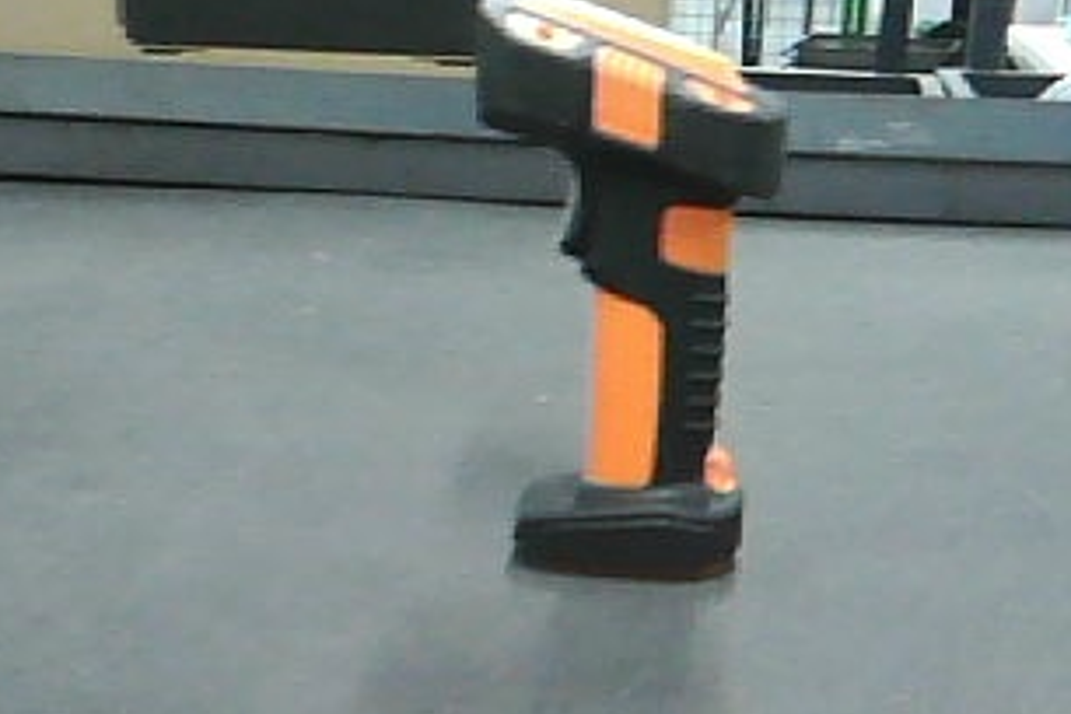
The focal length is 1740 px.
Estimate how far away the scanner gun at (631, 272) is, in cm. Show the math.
Real size ≈ 17.7 cm
Edges: (631, 19), (631, 579)
Size in the image = 579 − 19 = 560 px
Distance = focal length × real size / size in the image = 1740 × 17.7 / 560 = 55.0 cm
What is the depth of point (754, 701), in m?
0.49
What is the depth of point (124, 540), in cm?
58.5
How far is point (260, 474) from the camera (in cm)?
64.9
